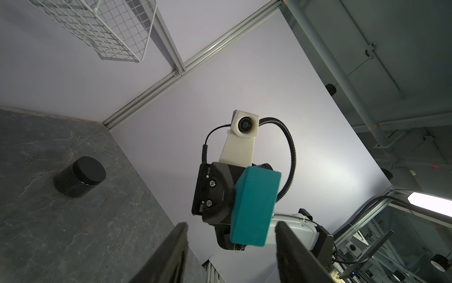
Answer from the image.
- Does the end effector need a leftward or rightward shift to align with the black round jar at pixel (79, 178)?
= left
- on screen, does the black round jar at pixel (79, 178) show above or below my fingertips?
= above
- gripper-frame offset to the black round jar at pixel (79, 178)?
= left 0.320 m, down 0.136 m and forward 0.209 m
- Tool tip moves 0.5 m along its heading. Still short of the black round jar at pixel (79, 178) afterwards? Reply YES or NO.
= NO
